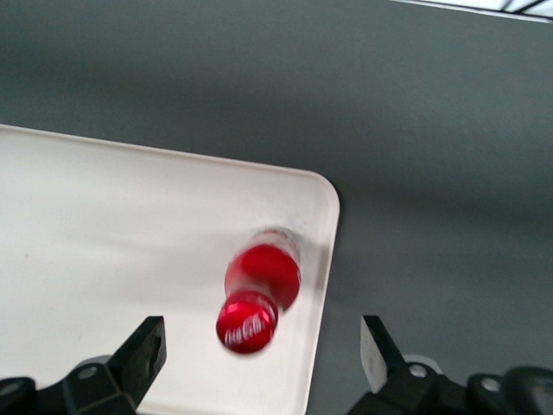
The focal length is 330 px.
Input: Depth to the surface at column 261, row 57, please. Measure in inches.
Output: Approx. 12.8 inches
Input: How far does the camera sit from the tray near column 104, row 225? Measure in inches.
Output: Approx. 13.2 inches
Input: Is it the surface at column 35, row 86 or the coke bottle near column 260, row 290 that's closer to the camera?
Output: The coke bottle near column 260, row 290
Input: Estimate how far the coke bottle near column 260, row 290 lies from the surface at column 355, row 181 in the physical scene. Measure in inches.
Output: Approx. 7.6 inches
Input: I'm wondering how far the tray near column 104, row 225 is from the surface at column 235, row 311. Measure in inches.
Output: Approx. 9.6 inches
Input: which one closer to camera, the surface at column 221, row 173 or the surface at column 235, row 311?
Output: The surface at column 235, row 311
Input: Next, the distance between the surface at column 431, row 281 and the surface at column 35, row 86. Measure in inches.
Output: Approx. 17.4 inches
